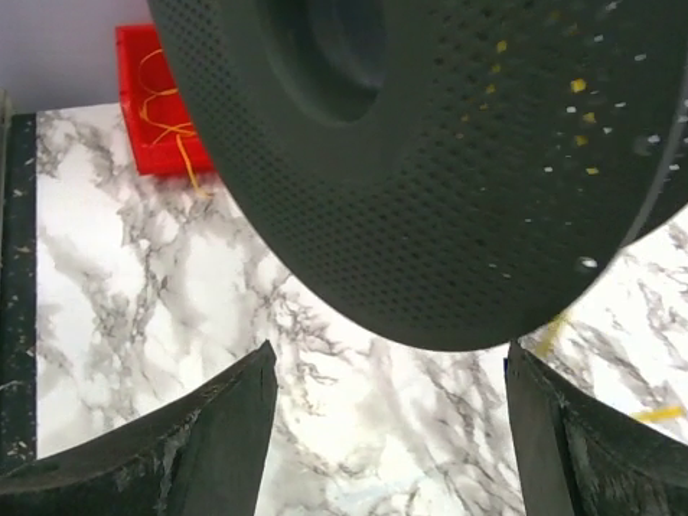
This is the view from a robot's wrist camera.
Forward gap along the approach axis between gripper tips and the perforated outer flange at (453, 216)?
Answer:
0.024 m
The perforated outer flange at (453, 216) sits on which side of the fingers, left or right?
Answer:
right
